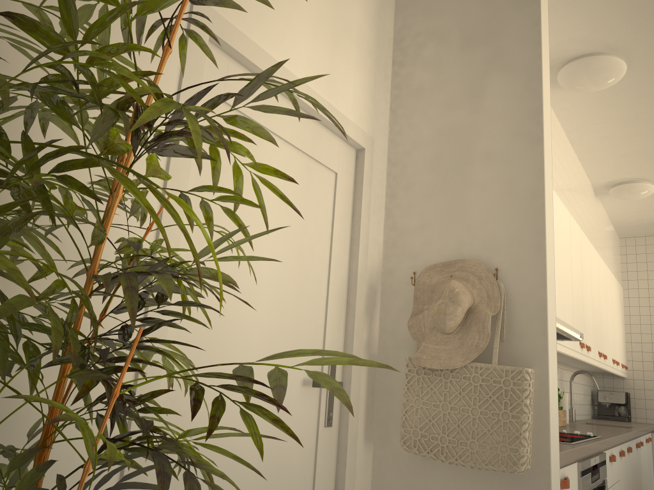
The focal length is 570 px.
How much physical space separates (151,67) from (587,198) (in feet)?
13.5

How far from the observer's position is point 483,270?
1.93 meters

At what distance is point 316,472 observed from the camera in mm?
1785

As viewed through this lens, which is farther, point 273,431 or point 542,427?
point 542,427

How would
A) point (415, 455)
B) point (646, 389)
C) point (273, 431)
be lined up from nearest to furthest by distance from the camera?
point (273, 431) < point (415, 455) < point (646, 389)

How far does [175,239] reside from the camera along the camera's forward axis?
1.32 m

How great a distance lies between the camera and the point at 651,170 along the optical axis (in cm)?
444

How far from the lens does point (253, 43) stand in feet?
5.31

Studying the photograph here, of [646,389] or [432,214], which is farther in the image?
[646,389]

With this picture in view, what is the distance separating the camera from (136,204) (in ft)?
2.92

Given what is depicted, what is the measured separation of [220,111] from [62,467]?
0.93m

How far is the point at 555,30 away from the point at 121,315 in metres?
2.59

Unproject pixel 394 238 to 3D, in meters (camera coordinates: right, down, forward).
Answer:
(0.26, -0.01, 2.19)

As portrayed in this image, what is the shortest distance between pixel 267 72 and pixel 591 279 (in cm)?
425

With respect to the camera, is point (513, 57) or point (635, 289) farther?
point (635, 289)

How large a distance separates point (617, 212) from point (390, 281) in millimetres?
4245

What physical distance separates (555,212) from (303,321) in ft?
7.32

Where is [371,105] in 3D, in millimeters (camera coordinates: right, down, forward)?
(174, -531, 2220)

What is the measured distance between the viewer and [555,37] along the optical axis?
290 centimetres

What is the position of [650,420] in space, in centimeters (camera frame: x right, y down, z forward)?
(329, 183, 576)

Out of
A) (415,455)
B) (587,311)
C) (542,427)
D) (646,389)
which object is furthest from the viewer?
(646,389)

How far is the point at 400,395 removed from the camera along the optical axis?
2.02 m

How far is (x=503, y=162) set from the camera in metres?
2.02
